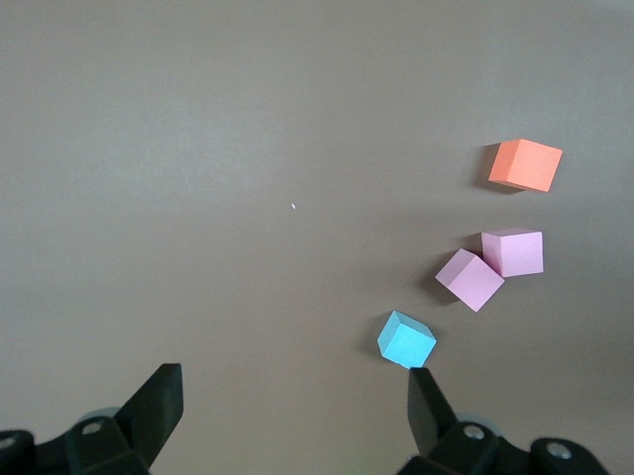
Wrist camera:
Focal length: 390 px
- Suppose someone exchanges the positions of the light blue foam cube seen at 406,340 and the orange block seen at 527,163; where would the light blue foam cube seen at 406,340 sit relative to the orange block seen at 527,163 in the photo, right or left?
= right
- To carry something from the orange block seen at 527,163 over to the light blue foam cube seen at 406,340, which direction in the camera image does the arm travel, left or right?
= left
- Rotate this image 180 degrees: would the light blue foam cube seen at 406,340 then appear lower than the orange block seen at 527,163?
= no
- For a loop over y counting up from 0 in top-left-origin pixel coordinates, which is reached first, the orange block seen at 527,163 or the light blue foam cube seen at 406,340?
= the orange block
- Tapping the pale pink block seen at 468,276 on its left edge sends it which way, toward the centre or away from the centre of the image?
= away from the centre
